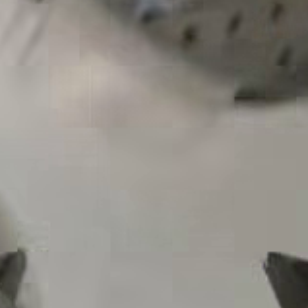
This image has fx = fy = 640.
Input: For this image, determine the depth of the spot at (229,256).
Options: 2.094 m | 1.001 m | 0.479 m
Output: 0.479 m
Input: For this image, determine the depth of the spot at (24,187).
Options: 0.284 m | 0.427 m
Output: 0.427 m
Input: For this image, determine the depth of the spot at (185,215).
Options: 0.466 m | 0.305 m
Output: 0.466 m
Input: For this image, determine the depth of the spot at (111,301).
Options: 0.042 m | 0.451 m | 0.093 m | 0.205 m
Output: 0.451 m
Input: For this image, determine the depth of the spot at (53,262).
Options: 0.436 m | 0.777 m
Output: 0.436 m
Input: For this image, determine the depth of the spot at (233,202).
Options: 0.214 m | 0.319 m | 0.478 m | 0.714 m
Output: 0.478 m
Input: In this picture, how far from the camera is the spot at (58,198)?
Options: 0.435 m | 0.282 m | 0.670 m
Output: 0.435 m
Input: How far do you reckon the spot at (185,215) is from the spot at (53,262)?
Options: 0.100 m | 0.030 m | 0.055 m
Output: 0.100 m
